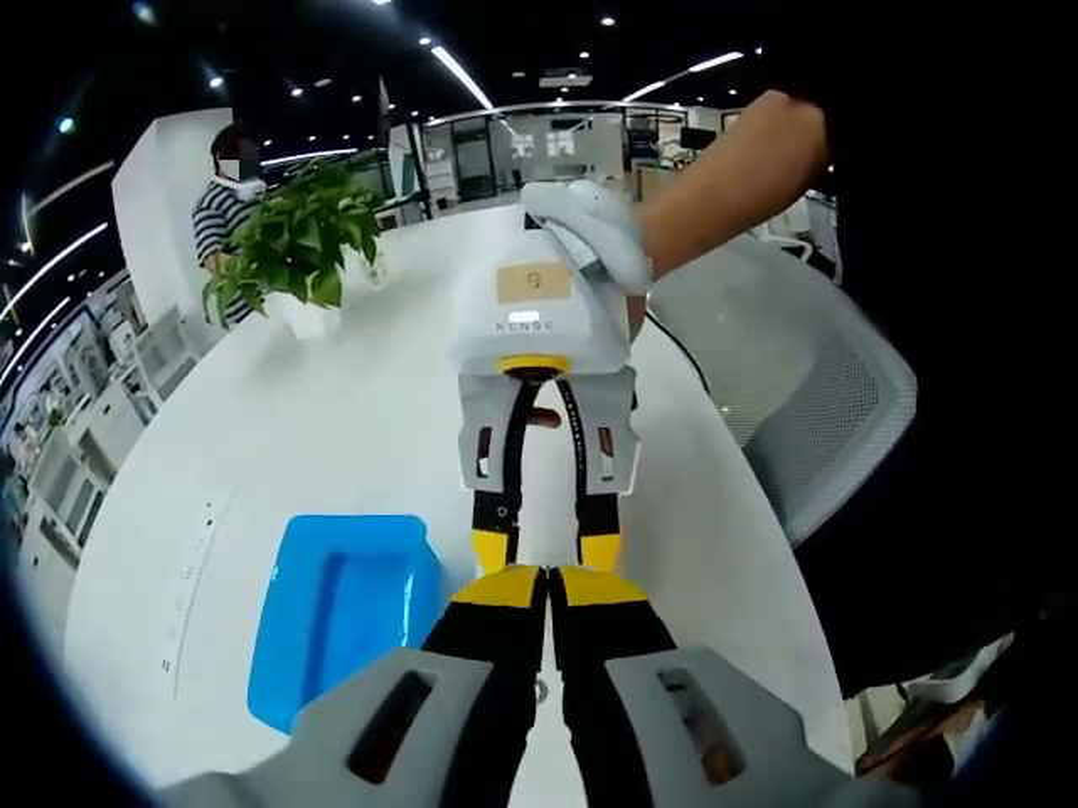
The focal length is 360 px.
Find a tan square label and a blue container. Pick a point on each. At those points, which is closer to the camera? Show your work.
Tan square label: pixel (544, 278), depth ≈ 11.5 cm
Blue container: pixel (354, 593), depth ≈ 21.8 cm
Compare the depths: 11.5 < 21.8
Answer: tan square label
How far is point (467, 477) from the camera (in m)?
0.183
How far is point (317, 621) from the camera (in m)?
0.193
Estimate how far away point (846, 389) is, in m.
0.213
